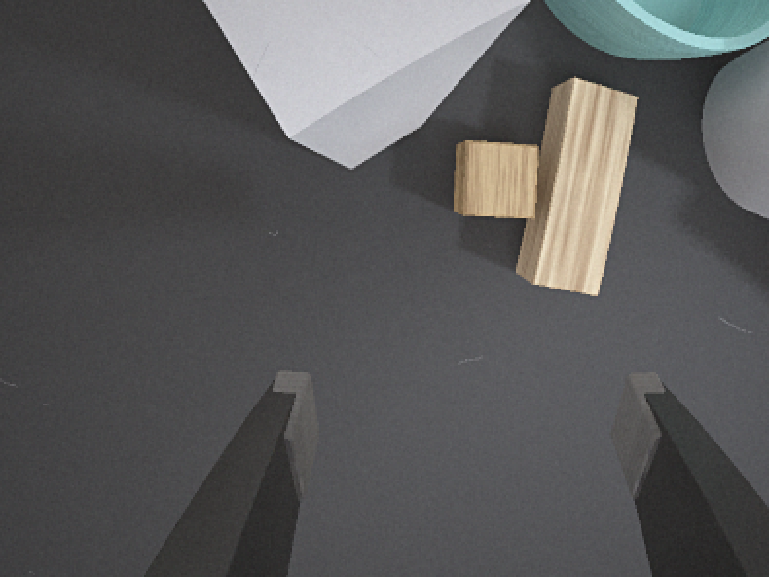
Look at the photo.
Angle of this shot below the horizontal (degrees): 79°
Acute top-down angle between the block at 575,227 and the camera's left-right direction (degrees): 80°
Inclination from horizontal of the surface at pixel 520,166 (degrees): 0°
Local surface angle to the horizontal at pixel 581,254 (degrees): 0°
